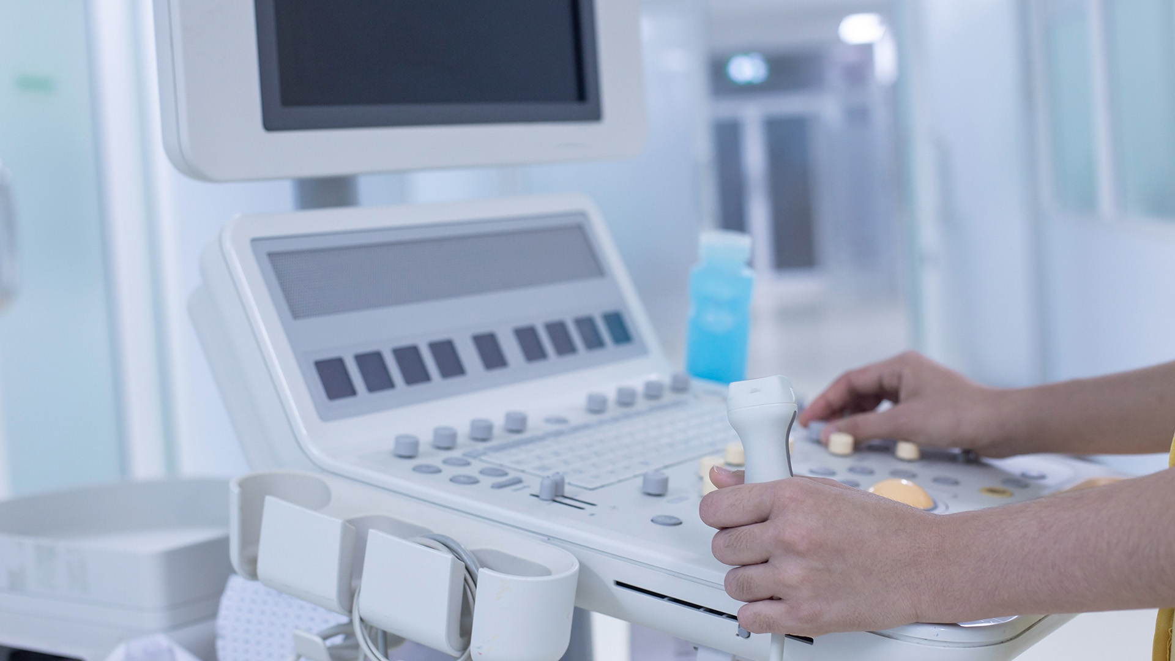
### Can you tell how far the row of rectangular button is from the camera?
1.30m

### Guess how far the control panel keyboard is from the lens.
1.21m

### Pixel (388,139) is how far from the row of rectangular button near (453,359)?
0.20m

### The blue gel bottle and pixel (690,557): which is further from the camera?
the blue gel bottle

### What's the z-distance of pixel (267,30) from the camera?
1.20m

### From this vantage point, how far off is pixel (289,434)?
1.18m

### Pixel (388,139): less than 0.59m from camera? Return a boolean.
false

